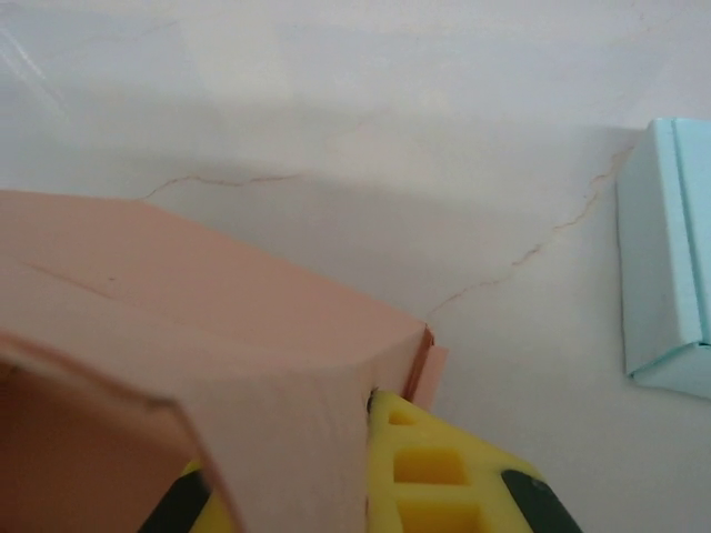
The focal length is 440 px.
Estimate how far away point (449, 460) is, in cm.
7.1
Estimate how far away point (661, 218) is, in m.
0.160
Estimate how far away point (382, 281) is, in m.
0.199
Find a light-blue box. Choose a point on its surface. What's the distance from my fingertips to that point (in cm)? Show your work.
Where the fingertips would meet: at (359, 422), depth ≈ 9.4 cm
Light-blue box: at (664, 177), depth ≈ 16.5 cm
Ahead = object depth - fingertip depth = 16.5 - 9.4 = 7.1 cm
Right of the fingertips ≈ 11.7 cm
Down from the fingertips ≈ -6.8 cm
Total distance = sqrt(ahead^2 + right^2 + down^2) = sqrt(7.1^2 + 11.7^2 + (-6.8)^2) = 15.3 cm
